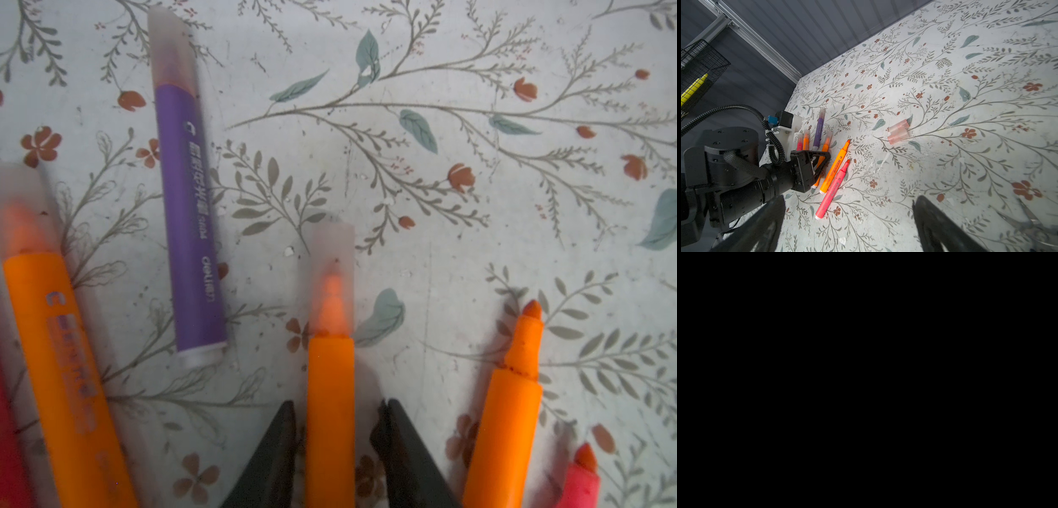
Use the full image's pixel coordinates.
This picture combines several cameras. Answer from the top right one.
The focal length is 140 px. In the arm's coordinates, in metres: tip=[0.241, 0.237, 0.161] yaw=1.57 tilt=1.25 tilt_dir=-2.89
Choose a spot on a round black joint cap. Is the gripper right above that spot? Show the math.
Round black joint cap: at (730, 136)
Spot straight below the gripper: (917, 228)
Error right in the image ≈ -0.155 m
Error up in the image ≈ 0.083 m
Image right, in the arm's axes = (cos(yaw), sin(yaw)) = (cos(1.57), sin(1.57)) = (0.001, 1.000)
Image up, in the arm's axes = (-sin(yaw), cos(yaw)) = (-1.000, 0.001)
Move = error right × image right + error up × image up = -0.155 × (0.001, 1.000) + 0.083 × (-1.000, 0.001) = (-0.083, -0.155) m
Target = tip + move = (0.241, 0.237) + (-0.083, -0.155) = (0.158, 0.082) m
Length of the move = √((-0.083)² + (-0.155)²) = 0.176 m
Lined up (within 0.02 m)? 0.176 ≥ 0.02, so no
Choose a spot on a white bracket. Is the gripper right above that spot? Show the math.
White bracket: at (785, 130)
Spot straight below the gripper: (917, 228)
Error right in the image ≈ -0.164 m
Error up in the image ≈ 0.140 m
Image right, in the arm's axes = (cos(yaw), sin(yaw)) = (cos(1.57), sin(1.57)) = (0.001, 1.000)
Image up, in the arm's axes = (-sin(yaw), cos(yaw)) = (-1.000, 0.001)
Move = error right × image right + error up × image up = -0.164 × (0.001, 1.000) + 0.140 × (-1.000, 0.001) = (-0.140, -0.164) m
Target = tip + move = (0.241, 0.237) + (-0.140, -0.164) = (0.101, 0.073) m
Length of the move = √((-0.140)² + (-0.164)²) = 0.216 m
Lined up (within 0.02 m)? 0.216 ≥ 0.02, so no
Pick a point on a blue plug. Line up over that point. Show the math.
Blue plug: at (772, 120)
Spot straight below the gripper: (917, 228)
Error right in the image ≈ -0.169 m
Error up in the image ≈ 0.148 m
Image right, in the arm's axes = (cos(yaw), sin(yaw)) = (cos(1.57), sin(1.57)) = (0.001, 1.000)
Image up, in the arm's axes = (-sin(yaw), cos(yaw)) = (-1.000, 0.001)
Move = error right × image right + error up × image up = -0.169 × (0.001, 1.000) + 0.148 × (-1.000, 0.001) = (-0.148, -0.169) m
Target = tip + move = (0.241, 0.237) + (-0.148, -0.169) = (0.093, 0.068) m
Length of the move = √((-0.148)² + (-0.169)²) = 0.225 m
Already lined up (within 0.02 m)? 0.225 ≥ 0.02, so no
